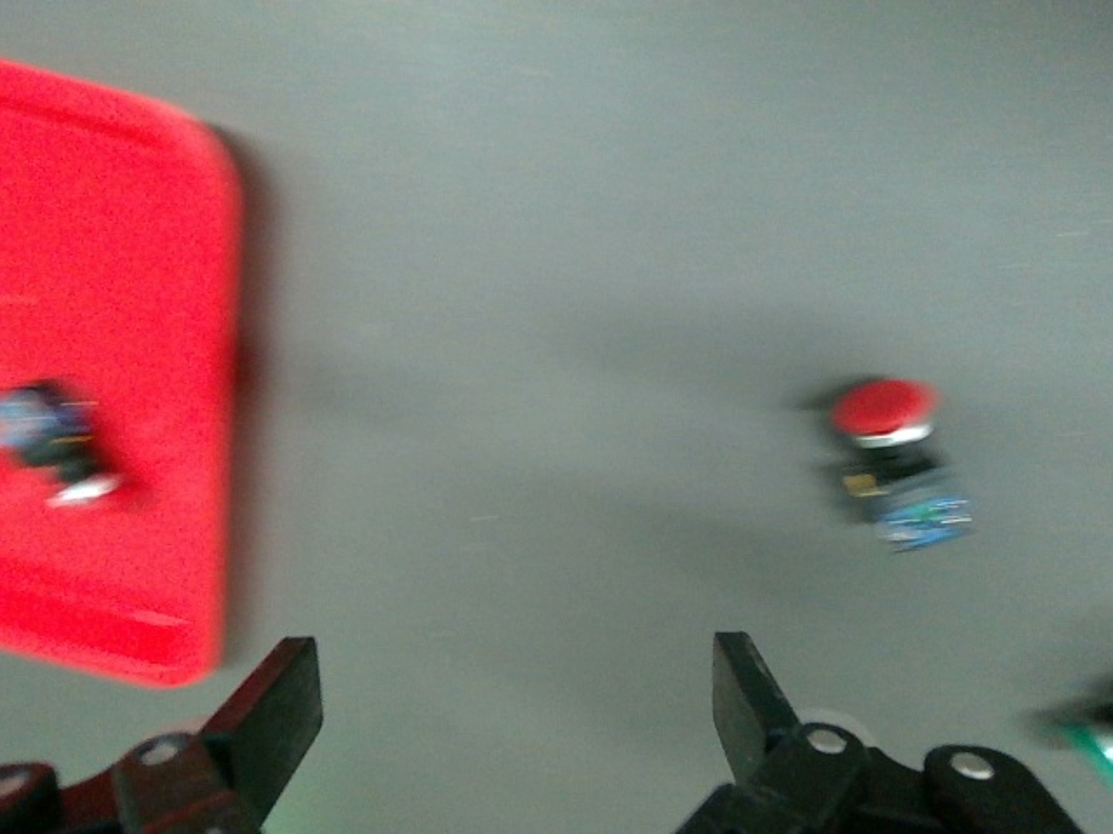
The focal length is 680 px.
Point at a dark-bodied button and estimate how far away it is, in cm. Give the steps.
Position in the image: (53, 447)
Edges: (27, 385), (74, 501)
Span in pixels = √((74 − 27)² + (501 − 385)²) = 125 px
Physical span ≈ 6.5 cm
Distance = focal length × physical span ÷ span in pixels = 680 × 6.5 ÷ 125 = 35.4 cm
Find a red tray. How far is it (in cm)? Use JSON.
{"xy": [122, 261], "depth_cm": 33.5}
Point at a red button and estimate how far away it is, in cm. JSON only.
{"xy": [891, 443], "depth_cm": 30.1}
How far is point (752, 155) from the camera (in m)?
0.290
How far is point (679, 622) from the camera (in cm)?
38.4
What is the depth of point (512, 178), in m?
0.303
